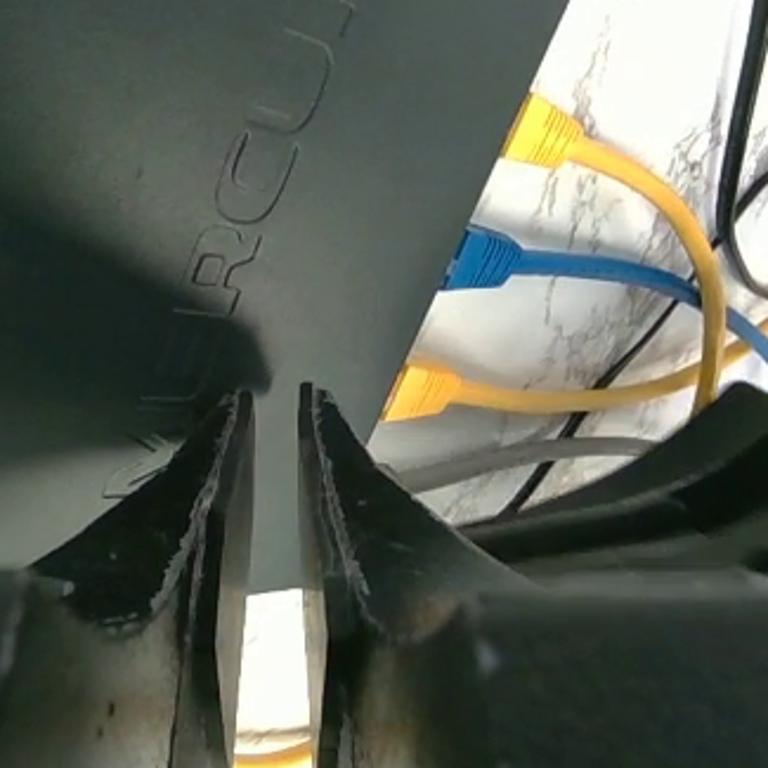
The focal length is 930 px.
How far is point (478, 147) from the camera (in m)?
0.158
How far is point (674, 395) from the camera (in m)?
0.316
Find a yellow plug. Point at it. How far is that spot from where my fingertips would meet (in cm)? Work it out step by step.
Where the fingertips would meet: at (268, 408), depth: about 14.9 cm
Yellow plug: at (544, 135), depth: about 19.0 cm
Forward = object depth - fingertip depth = 19.0 - 14.9 = 4.1 cm
Right of the fingertips: about 5.6 cm
Down from the fingertips: about -5.1 cm
Straight-line distance = sqrt(forward^2 + right^2 + down^2) = sqrt(4.1^2 + 5.6^2 + (-5.1)^2) = 8.6 cm
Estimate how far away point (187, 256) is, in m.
0.132
